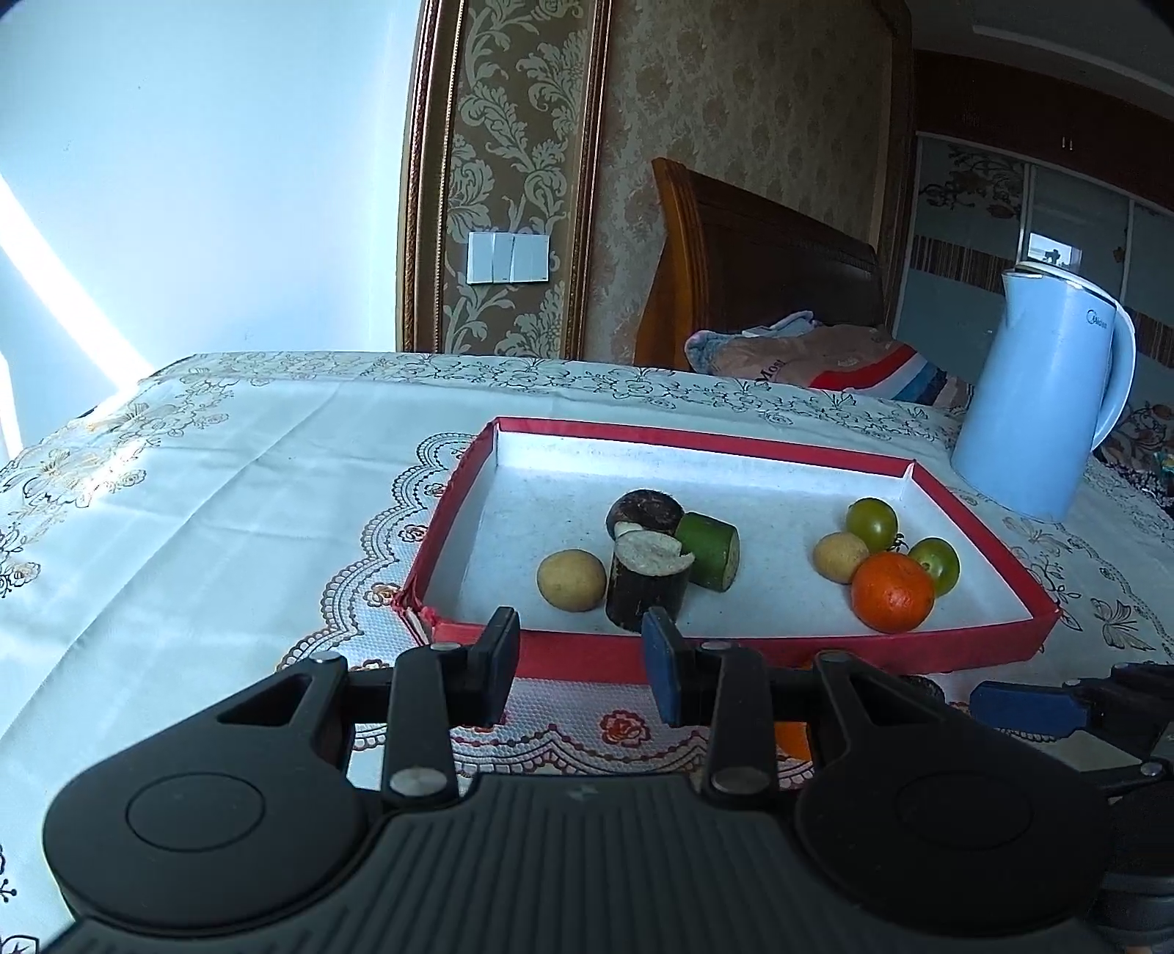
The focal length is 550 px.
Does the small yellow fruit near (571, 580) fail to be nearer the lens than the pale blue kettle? no
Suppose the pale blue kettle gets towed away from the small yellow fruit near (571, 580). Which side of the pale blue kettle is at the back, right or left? left
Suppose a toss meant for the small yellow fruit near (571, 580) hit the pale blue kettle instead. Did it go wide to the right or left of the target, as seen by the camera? right
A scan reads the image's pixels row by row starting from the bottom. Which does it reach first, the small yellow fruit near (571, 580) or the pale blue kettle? the small yellow fruit
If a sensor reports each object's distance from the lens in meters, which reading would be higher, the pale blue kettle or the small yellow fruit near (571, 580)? the pale blue kettle
